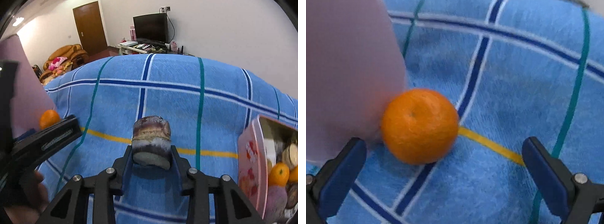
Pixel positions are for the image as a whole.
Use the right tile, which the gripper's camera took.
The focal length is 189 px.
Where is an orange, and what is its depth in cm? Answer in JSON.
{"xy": [420, 126], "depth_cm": 9.6}
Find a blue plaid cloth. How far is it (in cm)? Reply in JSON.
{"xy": [541, 74], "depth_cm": 11.3}
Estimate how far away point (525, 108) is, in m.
0.115
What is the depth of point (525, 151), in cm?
10.0
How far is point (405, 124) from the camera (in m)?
0.095
